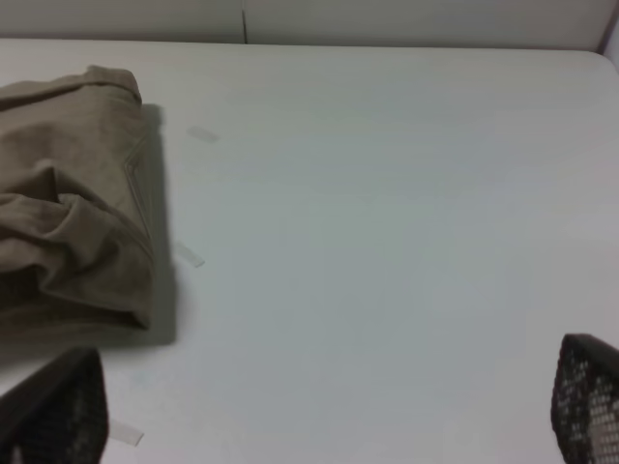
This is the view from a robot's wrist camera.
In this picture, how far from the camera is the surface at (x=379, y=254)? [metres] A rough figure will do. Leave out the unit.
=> 0.47
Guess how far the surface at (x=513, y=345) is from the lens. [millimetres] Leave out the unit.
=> 418
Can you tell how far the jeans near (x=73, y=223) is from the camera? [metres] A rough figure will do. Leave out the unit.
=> 0.37
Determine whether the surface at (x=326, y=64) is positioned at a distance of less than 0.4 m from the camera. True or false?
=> False.
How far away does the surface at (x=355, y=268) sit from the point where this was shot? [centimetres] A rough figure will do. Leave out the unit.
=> 46
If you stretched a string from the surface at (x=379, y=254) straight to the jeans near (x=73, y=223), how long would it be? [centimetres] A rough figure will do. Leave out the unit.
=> 23
